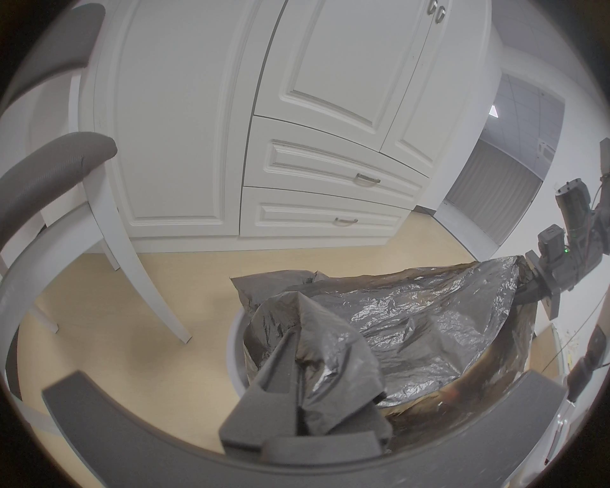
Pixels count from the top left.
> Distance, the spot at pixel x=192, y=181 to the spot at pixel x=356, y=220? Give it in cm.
About 59.3 centimetres.
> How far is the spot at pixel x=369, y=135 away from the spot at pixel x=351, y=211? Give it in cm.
Just about 28.8 centimetres.
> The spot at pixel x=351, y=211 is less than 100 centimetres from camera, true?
Yes
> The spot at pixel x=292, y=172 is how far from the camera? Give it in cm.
It's 43.8 centimetres away.
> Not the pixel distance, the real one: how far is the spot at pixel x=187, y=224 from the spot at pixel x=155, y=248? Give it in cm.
Best guess: 17.6 centimetres.
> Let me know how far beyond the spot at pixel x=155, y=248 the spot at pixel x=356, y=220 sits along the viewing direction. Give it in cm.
It's 21.8 centimetres deeper.
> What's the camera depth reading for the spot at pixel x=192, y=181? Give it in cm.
Looks like 35.6 centimetres.
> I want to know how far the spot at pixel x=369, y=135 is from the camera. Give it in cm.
I'd say 41.6 centimetres.
